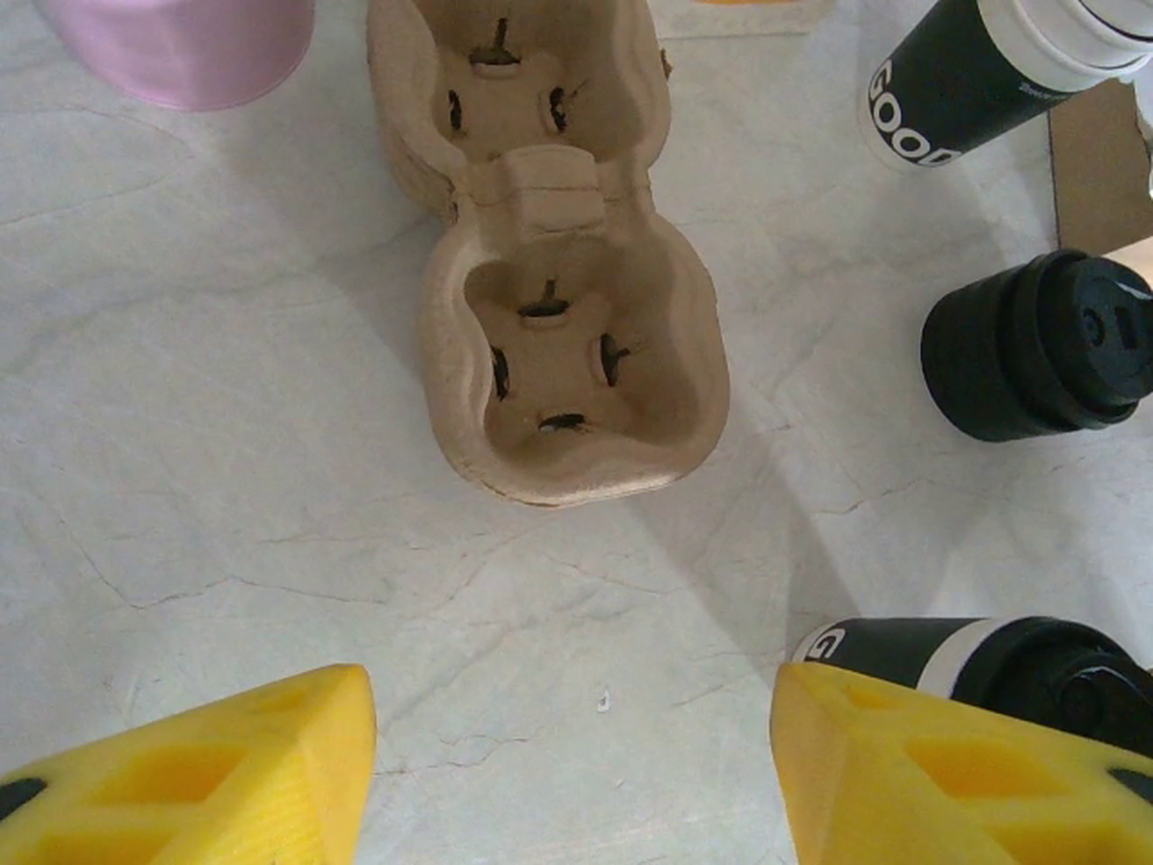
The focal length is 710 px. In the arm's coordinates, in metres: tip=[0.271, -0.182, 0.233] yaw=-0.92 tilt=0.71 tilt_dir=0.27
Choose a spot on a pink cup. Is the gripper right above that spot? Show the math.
Pink cup: pixel (182, 42)
Going straight down, the gripper lands at: (414, 618)
Error right in the image ≈ -0.096 m
Error up in the image ≈ 0.213 m
Image right, in the arm's axes = (cos(yaw), sin(yaw)) = (cos(-0.92), sin(-0.92)) = (0.606, -0.796)
Image up, in the arm's axes = (-sin(yaw), cos(yaw)) = (0.796, 0.606)
Move = error right × image right + error up × image up = -0.096 × (0.606, -0.796) + 0.213 × (0.796, 0.606) = (0.111, 0.205) m
Target = tip + move = (0.271, -0.182) + (0.111, 0.205) = (0.382, 0.023) m
Length of the move = √(0.111² + 0.205²) = 0.233 m
Lined up (within 0.02 m)? 0.233 ≥ 0.02, so no
